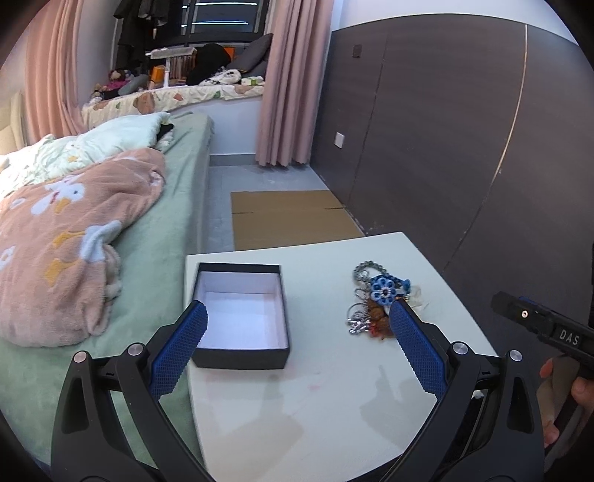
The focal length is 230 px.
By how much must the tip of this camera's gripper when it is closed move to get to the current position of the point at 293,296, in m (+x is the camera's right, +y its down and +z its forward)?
(-0.005, 0.049, 0.195)

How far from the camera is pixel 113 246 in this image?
33.1cm

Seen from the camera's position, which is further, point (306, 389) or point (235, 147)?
point (235, 147)

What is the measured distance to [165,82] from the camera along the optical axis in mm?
1213

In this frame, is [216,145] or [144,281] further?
[216,145]

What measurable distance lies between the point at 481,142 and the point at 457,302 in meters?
0.555

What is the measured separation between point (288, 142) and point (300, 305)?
1.524m

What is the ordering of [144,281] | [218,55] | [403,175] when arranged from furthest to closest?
[218,55] > [403,175] > [144,281]

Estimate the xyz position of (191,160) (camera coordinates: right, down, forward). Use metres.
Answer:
(-0.360, -0.266, 0.690)

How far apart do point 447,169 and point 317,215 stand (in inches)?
31.12

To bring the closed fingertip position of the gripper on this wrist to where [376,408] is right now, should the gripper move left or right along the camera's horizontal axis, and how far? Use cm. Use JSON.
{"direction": "right", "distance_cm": 9.4}

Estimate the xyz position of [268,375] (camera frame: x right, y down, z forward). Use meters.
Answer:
(-0.033, 0.158, 0.227)

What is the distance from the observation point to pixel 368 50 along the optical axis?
922mm

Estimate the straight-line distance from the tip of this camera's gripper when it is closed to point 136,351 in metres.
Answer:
0.091

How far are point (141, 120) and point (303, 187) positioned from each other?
1138 millimetres

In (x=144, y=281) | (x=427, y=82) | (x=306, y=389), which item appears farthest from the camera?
(x=427, y=82)

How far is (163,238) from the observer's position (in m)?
0.379

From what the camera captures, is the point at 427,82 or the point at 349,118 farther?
the point at 349,118

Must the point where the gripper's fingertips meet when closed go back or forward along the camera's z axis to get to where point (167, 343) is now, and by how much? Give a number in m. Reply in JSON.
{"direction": "back", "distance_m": 0.062}

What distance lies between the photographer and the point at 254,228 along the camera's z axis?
116.3 cm

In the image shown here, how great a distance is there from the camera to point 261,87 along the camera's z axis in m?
1.403

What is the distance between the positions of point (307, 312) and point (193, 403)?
0.636ft

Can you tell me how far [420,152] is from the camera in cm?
78.7

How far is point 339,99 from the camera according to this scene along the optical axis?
1.311 metres

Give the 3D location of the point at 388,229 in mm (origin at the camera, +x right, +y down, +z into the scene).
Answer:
(442, -41, 1043)

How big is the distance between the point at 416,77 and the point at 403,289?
0.927 meters

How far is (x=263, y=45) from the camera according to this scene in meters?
1.373
